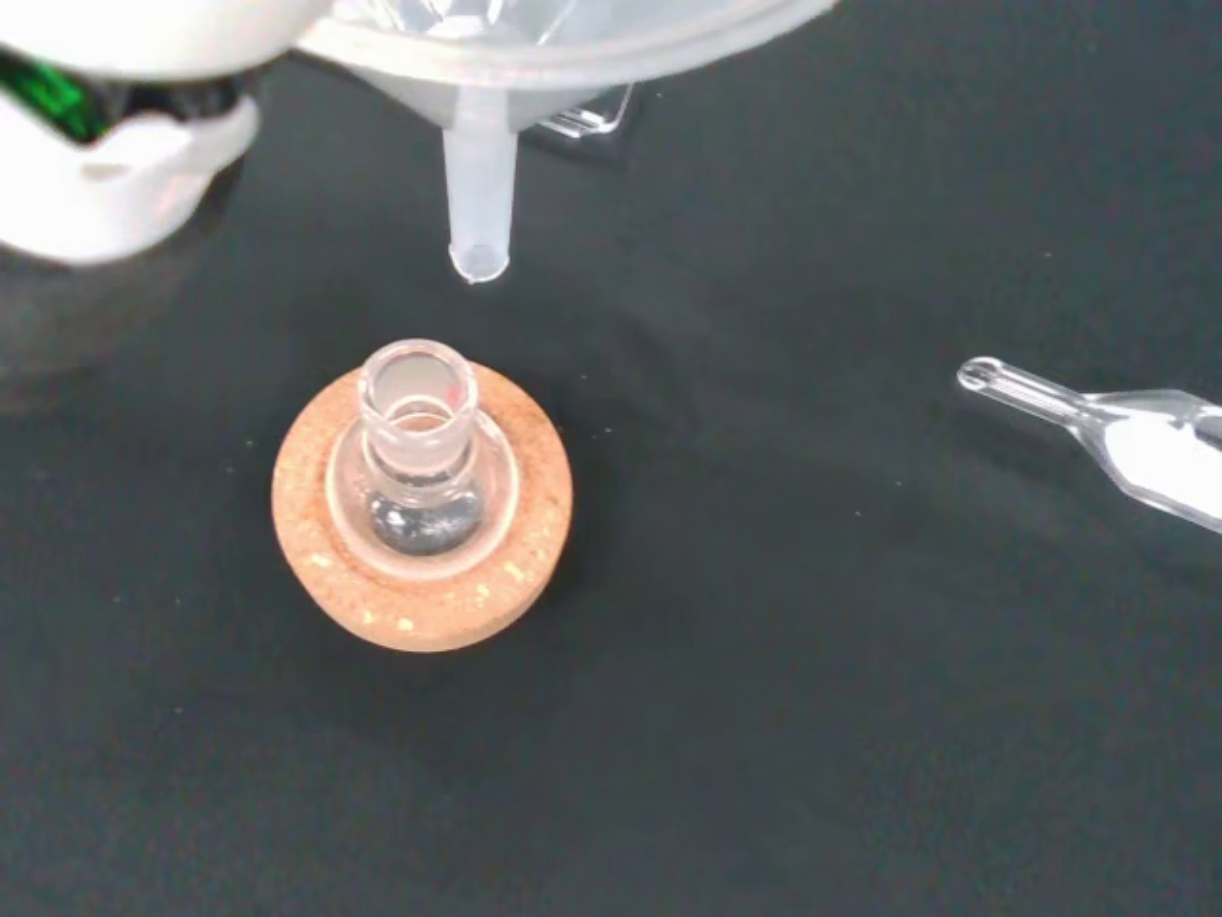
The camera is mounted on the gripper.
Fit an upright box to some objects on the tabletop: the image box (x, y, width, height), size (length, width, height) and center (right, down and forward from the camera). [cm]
clear glass piece: [327, 340, 192, 241], [4.8, 3.9, 8.8], [-4.8, 0.7, 29.2] cm

